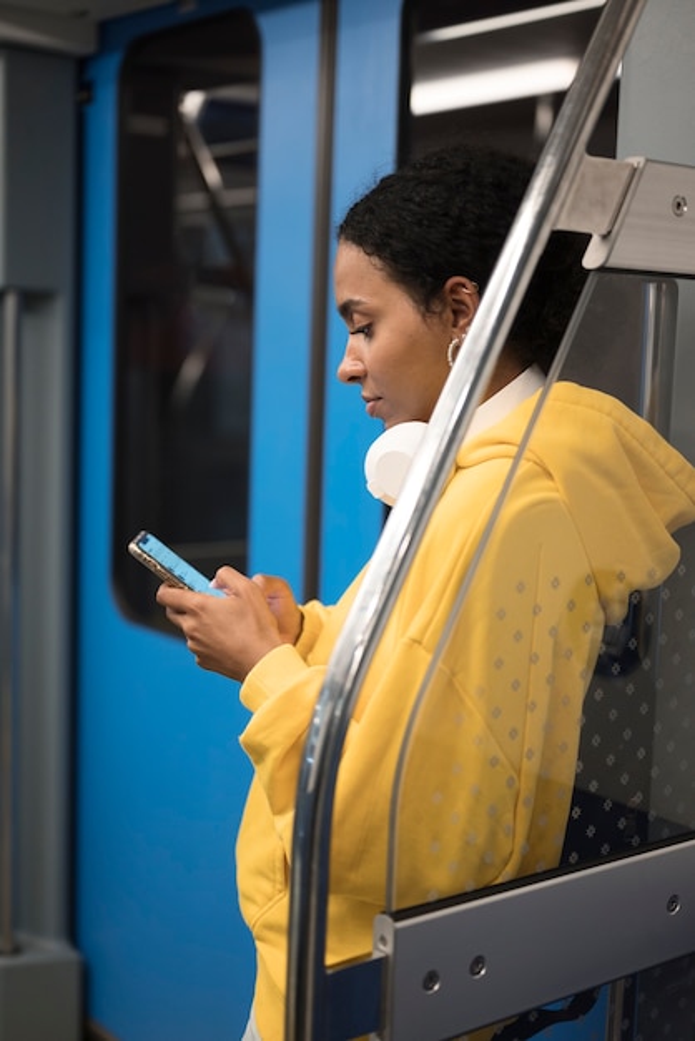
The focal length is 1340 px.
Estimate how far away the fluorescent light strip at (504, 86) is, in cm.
264.3
